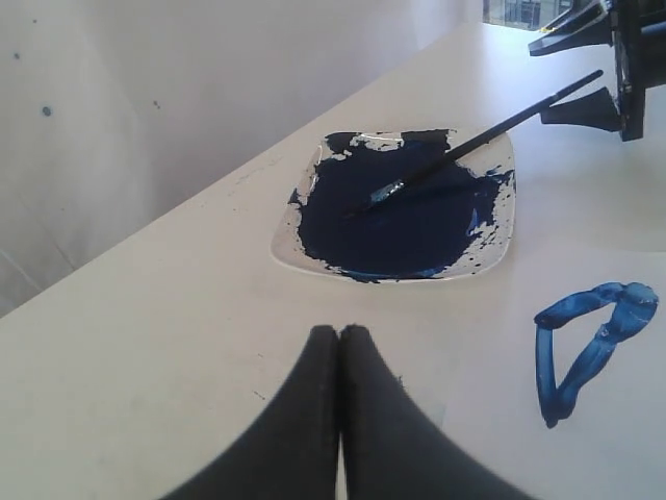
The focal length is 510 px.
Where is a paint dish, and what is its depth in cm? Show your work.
Position in the image: (447, 228)
Opposite edges: (286, 210), (515, 202)
Size in pixels = sqrt((515 - 286)**2 + (210 - 202)**2) = 229 px
Physical size ~ 23.2 cm
Distance from the camera = focal length * physical size / size in pixels = 510 * 23.2 / 229 = 51.7 cm
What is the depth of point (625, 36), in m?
0.428
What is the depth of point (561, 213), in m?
0.498
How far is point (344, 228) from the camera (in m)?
0.520
